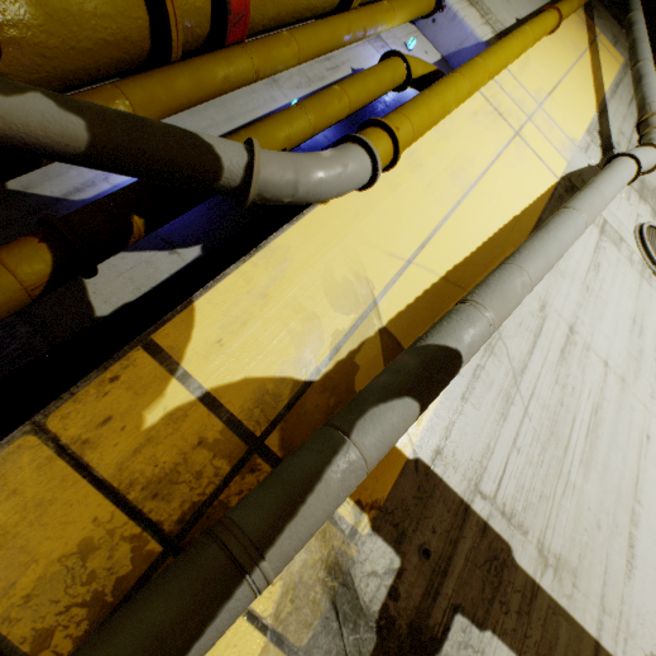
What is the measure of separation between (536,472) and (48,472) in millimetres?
2503

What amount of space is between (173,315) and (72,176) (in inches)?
47.3

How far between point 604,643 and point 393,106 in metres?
4.46

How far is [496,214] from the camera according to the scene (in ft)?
10.9

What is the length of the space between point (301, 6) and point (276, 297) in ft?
9.17

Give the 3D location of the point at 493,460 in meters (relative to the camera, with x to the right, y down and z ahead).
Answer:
(0.97, 0.78, 2.35)

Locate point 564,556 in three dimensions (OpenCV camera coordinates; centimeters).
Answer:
(138, 133, 232)

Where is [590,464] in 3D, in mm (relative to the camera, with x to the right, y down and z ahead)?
(1803, 933, 2712)

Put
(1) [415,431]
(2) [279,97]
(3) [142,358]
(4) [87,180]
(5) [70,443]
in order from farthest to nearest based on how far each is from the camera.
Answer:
(2) [279,97], (4) [87,180], (1) [415,431], (3) [142,358], (5) [70,443]

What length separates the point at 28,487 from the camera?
1.43 meters

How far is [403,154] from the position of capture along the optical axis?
303 cm

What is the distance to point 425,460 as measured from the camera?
2.14m

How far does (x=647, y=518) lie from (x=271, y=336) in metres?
2.94

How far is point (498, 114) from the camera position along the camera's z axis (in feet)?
13.1

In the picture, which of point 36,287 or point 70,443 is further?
point 36,287

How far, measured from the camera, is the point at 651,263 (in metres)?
4.29

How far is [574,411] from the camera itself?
284 cm

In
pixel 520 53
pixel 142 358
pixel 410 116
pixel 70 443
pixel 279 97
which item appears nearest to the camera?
pixel 70 443

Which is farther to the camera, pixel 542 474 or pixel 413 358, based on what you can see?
pixel 542 474

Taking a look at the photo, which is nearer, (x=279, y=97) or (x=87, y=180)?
(x=87, y=180)

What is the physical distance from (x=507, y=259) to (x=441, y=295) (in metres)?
0.47

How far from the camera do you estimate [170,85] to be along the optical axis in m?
2.35

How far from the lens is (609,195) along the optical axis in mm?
3120
